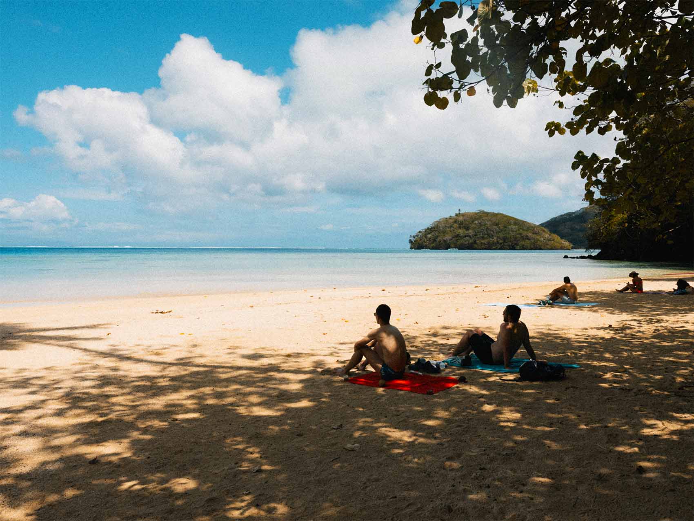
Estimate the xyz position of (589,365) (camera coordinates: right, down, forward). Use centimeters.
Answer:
(429, 185, 839)

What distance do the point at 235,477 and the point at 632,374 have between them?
21.4 ft

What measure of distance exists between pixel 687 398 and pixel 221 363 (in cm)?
736

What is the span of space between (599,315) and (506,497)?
42.1ft

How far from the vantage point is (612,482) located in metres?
4.17

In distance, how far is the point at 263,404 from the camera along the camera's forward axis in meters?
6.46

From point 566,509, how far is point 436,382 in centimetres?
358

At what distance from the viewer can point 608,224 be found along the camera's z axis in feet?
66.9

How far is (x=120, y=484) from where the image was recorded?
4.27 m

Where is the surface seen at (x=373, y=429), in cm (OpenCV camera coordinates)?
(31, 196, 551)

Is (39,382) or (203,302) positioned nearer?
(39,382)

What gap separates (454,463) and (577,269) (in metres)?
51.9

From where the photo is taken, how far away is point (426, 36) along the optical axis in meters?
4.58

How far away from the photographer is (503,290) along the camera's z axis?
1009 inches

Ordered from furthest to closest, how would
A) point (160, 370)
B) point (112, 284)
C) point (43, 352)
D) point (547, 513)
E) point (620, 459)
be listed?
point (112, 284) → point (43, 352) → point (160, 370) → point (620, 459) → point (547, 513)

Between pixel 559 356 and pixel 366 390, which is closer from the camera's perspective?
pixel 366 390

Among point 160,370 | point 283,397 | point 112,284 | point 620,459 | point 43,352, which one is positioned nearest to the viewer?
point 620,459

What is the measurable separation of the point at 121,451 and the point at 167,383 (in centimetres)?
265

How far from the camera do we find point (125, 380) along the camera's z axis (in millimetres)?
7746

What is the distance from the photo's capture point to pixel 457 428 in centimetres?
552

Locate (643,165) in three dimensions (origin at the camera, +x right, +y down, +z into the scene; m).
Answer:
(5.05, -1.61, 8.08)

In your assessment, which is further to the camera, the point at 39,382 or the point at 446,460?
the point at 39,382

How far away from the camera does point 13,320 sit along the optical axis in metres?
15.1
